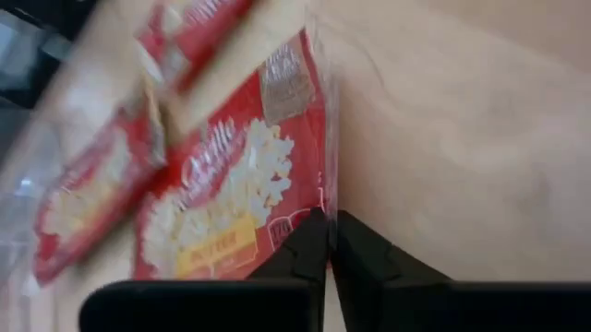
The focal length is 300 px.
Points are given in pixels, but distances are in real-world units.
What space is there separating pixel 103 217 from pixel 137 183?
4.4 centimetres

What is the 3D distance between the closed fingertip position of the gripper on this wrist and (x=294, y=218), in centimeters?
1.7

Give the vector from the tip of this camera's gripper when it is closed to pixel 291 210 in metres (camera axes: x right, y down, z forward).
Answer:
(-0.013, -0.001, 0.013)

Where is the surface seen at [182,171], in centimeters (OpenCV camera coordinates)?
(-7.0, 0.3, 18.1)

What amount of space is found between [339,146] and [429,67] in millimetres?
50

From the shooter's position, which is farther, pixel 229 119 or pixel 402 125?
pixel 229 119

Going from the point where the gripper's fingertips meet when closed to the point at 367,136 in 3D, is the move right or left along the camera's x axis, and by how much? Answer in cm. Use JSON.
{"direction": "right", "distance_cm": 2.0}

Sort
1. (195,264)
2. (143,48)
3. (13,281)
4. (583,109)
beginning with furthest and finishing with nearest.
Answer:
(13,281) → (143,48) → (195,264) → (583,109)

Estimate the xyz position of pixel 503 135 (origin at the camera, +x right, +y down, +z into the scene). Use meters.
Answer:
(0.072, -0.011, 0.102)

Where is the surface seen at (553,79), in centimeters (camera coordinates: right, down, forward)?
(8.6, -2.9, 9.8)

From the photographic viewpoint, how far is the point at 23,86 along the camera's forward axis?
432mm

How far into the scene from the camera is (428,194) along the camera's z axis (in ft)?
0.365

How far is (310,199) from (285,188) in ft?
0.046

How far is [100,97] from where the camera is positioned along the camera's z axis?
340 millimetres

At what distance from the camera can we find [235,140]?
155 mm

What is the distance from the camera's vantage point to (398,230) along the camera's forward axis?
114 mm

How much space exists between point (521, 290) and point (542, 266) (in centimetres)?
7.3

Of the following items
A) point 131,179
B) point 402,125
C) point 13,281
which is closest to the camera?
point 402,125

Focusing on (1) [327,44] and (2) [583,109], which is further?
(1) [327,44]

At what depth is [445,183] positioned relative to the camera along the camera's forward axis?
0.358 ft

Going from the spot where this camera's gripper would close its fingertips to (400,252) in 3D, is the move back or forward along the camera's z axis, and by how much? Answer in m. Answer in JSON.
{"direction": "back", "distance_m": 0.040}

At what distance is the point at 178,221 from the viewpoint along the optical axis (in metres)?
0.169

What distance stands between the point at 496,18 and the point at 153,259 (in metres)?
0.204

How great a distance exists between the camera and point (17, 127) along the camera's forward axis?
0.452 metres

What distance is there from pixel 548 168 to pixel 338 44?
0.108m

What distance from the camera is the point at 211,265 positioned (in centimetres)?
14.3

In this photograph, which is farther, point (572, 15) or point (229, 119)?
point (229, 119)
